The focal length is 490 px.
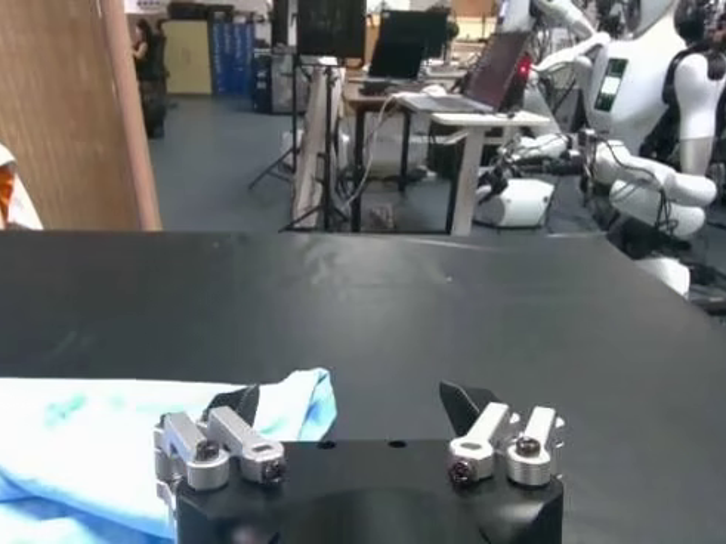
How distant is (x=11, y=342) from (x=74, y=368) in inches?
3.17

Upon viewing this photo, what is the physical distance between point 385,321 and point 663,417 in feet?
0.760

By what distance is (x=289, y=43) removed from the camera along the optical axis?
2913 mm

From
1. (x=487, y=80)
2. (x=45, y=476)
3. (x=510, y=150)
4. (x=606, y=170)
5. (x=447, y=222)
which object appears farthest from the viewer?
(x=447, y=222)

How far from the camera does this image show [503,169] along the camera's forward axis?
196.1 centimetres

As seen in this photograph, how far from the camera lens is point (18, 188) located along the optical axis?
46.31 inches

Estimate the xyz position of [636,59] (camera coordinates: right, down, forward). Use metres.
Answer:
(0.861, -0.670, 1.602)

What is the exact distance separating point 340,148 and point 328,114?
1.112ft

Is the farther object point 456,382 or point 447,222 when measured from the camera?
point 447,222

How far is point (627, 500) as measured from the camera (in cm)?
30.7

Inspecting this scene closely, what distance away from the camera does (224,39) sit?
21.078 feet

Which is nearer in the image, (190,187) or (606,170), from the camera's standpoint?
(606,170)

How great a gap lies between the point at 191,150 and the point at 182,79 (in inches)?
110.87

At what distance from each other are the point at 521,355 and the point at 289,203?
9.657 ft

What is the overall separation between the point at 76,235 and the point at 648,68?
1.698m

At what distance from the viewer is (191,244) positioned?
594 millimetres

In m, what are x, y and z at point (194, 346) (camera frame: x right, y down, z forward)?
(-0.148, 0.065, 0.414)

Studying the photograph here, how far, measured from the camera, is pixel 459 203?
181.5 cm

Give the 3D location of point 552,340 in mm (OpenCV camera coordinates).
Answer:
(173, 63, 459)

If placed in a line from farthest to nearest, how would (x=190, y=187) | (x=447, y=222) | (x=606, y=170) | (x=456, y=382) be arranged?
(x=190, y=187)
(x=447, y=222)
(x=606, y=170)
(x=456, y=382)

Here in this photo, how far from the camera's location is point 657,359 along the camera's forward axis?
0.441m

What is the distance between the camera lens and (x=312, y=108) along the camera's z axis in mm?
2471
